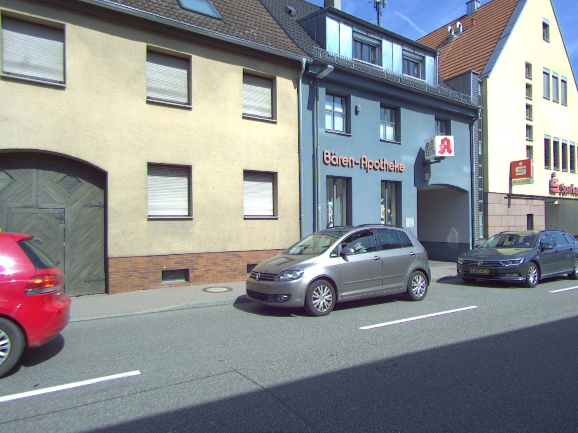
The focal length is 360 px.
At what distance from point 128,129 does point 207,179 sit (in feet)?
7.00

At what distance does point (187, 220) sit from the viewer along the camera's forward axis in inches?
342

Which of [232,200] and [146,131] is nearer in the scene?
[146,131]

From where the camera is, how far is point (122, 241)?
7.88 meters

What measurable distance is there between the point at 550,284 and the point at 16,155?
41.1ft

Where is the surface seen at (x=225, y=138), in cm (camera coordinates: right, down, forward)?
(-169, -199, 932)

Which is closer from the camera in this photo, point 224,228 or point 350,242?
point 350,242

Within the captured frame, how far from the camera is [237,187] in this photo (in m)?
9.47

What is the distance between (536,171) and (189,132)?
1822cm

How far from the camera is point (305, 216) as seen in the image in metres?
10.7

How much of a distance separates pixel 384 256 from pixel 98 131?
6594mm

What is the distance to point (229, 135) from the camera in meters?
9.37

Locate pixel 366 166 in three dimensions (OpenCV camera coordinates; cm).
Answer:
(263, -164, 1217)

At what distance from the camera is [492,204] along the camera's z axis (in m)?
16.5

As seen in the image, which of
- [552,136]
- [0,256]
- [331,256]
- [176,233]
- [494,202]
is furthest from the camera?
[552,136]

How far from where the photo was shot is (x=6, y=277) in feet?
11.4

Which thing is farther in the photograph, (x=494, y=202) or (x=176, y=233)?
(x=494, y=202)

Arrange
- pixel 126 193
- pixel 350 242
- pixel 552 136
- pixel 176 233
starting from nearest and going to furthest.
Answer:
pixel 350 242 < pixel 126 193 < pixel 176 233 < pixel 552 136

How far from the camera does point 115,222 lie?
7.80 metres

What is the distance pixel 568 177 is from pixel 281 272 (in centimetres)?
2231

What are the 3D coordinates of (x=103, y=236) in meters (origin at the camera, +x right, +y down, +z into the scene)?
(-4.17, 0.44, 7.86)

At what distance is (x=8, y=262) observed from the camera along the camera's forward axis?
11.6ft

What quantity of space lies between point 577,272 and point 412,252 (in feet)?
23.7
